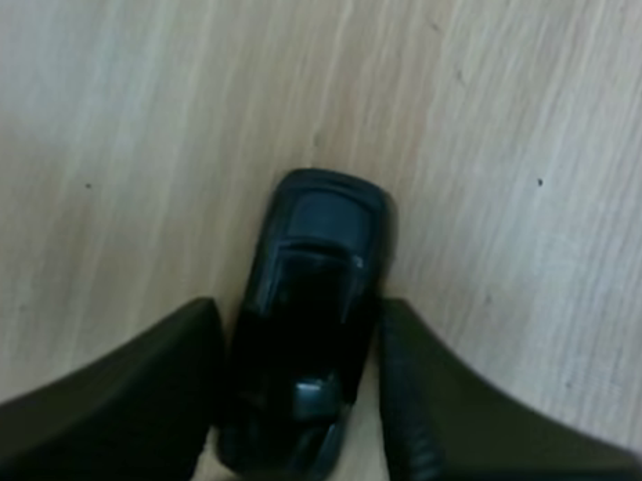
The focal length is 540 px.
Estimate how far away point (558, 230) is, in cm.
12.7
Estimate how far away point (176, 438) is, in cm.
9.3
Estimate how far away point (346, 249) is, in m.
0.11
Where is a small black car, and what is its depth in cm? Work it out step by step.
Pixel: (312, 281)
Endpoints: (266, 468), (345, 174)
Span in pixels = √((345 - 266)² + (468 - 174)²) = 304 px
Real span ≈ 6.0 cm
Depth = focal length · real span / span in pixels = 540 · 6.0 / 304 = 10.7 cm
